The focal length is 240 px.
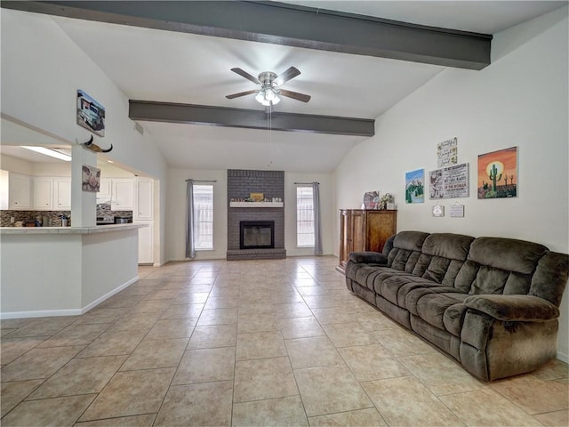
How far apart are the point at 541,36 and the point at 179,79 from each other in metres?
4.13

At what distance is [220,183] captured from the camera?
682 centimetres

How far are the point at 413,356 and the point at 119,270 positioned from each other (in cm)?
422

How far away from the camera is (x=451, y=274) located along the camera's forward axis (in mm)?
2713

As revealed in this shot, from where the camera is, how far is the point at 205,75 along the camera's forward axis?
328 cm

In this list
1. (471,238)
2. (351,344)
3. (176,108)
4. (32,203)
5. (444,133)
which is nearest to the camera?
(351,344)

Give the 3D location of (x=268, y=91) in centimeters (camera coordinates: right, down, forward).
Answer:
(-22, -166, 321)

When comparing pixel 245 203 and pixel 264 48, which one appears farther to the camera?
pixel 245 203

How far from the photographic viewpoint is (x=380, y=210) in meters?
4.30

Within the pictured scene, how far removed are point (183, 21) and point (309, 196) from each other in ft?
18.5

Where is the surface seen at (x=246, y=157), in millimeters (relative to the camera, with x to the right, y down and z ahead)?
(-1007, -1505, 6285)

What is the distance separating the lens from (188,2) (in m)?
2.03

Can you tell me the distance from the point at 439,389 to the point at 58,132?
4.26 meters

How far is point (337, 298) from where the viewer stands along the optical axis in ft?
11.6

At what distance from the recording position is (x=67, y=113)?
8.84 feet

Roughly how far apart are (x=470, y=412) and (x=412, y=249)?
7.00 feet

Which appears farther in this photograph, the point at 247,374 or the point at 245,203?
the point at 245,203

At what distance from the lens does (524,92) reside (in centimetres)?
235

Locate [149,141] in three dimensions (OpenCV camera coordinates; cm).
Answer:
(-293, -156, 513)

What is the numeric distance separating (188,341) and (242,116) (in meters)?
3.77

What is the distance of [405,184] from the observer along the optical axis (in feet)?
13.3

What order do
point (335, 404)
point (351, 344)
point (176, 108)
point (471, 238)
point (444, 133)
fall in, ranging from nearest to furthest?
point (335, 404) < point (351, 344) < point (471, 238) < point (444, 133) < point (176, 108)

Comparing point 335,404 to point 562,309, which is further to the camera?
point 562,309
